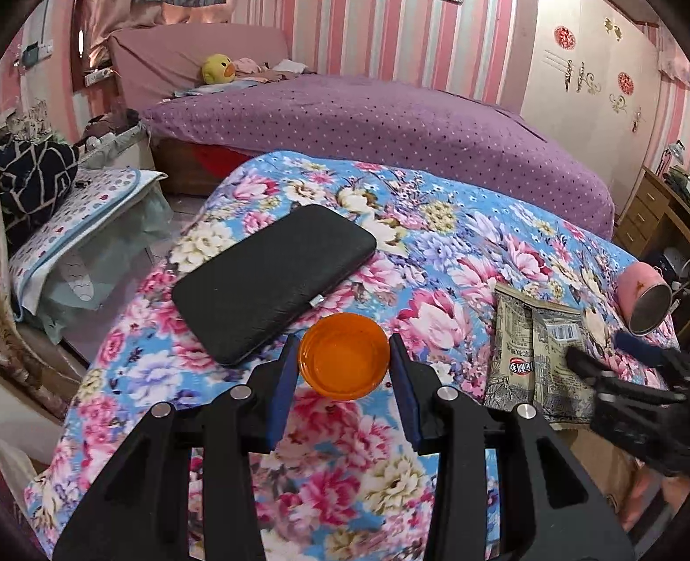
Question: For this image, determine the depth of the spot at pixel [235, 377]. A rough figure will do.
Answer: approximately 144 millimeters

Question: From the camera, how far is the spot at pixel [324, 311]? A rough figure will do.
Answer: approximately 183 millimeters

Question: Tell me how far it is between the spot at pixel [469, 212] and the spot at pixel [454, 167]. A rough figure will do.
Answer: approximately 603 millimeters

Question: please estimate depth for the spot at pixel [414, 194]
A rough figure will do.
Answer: approximately 288 millimeters

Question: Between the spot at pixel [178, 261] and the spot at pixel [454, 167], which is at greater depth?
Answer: the spot at pixel [454, 167]

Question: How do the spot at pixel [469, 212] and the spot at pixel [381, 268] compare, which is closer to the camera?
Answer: the spot at pixel [381, 268]

